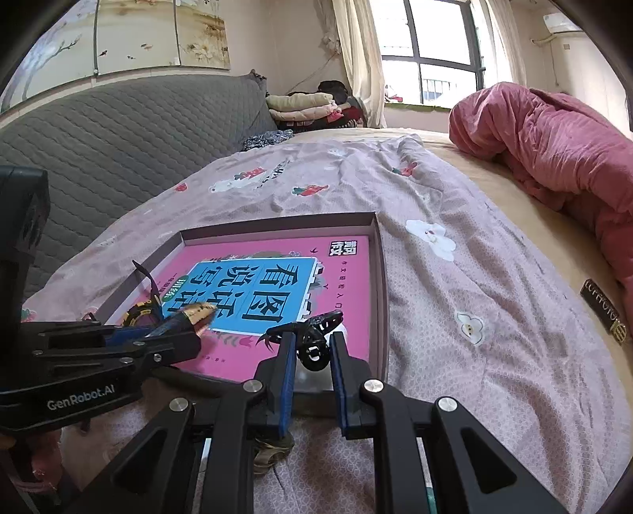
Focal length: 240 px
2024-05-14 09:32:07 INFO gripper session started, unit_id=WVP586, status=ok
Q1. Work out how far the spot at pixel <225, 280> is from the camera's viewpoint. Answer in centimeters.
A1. Somewhere near 25.6 cm.

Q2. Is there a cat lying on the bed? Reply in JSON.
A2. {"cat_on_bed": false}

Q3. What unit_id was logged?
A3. The logged unit_id is WVP586.

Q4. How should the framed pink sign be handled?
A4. Hold it by the frame edges.

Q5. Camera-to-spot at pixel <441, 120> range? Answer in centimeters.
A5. The camera is 205.2 cm from the spot at pixel <441, 120>.

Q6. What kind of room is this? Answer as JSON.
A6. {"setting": "bedroom"}

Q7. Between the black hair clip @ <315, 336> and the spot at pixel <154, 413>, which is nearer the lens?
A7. It looks like the black hair clip @ <315, 336> is nearer.

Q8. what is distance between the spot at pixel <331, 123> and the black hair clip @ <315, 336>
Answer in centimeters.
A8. Roughly 188.0 cm in a straight line.

